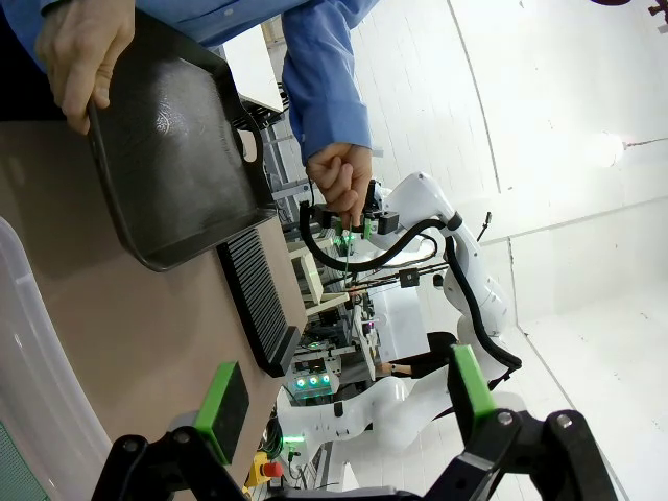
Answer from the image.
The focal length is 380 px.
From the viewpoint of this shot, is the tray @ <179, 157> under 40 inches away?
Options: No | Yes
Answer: Yes
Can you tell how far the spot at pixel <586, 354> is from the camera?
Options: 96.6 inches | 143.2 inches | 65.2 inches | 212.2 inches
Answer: 143.2 inches
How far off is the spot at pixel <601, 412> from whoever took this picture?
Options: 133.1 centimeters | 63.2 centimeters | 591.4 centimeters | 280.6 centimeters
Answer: 280.6 centimeters
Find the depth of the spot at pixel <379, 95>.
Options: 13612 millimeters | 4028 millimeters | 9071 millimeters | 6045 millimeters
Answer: 4028 millimeters
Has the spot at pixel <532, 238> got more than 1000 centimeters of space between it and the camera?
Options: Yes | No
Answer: No
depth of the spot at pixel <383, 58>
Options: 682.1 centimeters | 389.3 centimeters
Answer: 389.3 centimeters
